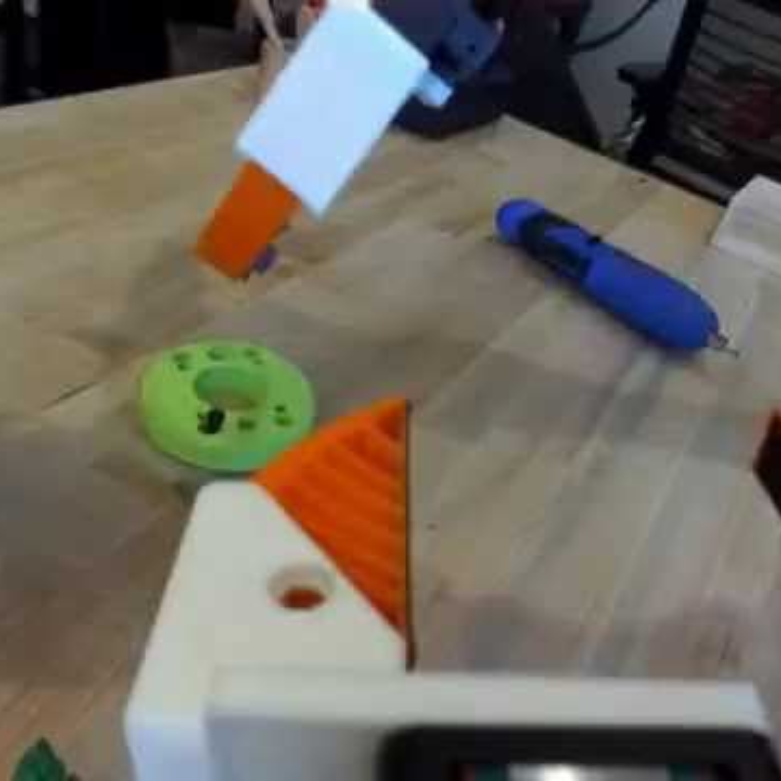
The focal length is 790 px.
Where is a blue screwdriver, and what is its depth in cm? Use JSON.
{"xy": [638, 293], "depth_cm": 59.0}
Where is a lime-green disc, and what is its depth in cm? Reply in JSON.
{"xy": [224, 391], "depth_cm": 42.3}
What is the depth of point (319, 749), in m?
0.086
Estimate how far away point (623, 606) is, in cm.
38.0
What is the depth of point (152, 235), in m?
0.553
